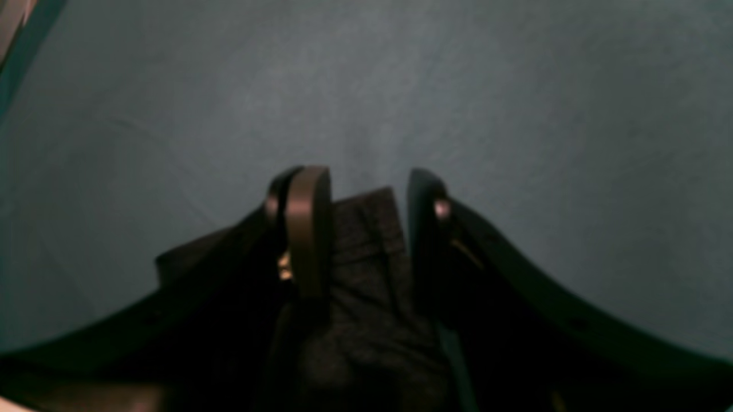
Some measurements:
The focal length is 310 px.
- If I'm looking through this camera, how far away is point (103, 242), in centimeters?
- 22.0 cm
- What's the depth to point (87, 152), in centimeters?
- 23.2 cm
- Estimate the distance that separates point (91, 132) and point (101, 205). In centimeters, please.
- 5.7 cm
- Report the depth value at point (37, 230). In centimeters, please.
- 27.5 cm
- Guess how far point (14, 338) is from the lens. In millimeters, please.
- 305 mm
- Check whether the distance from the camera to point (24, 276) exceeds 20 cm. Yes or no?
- yes
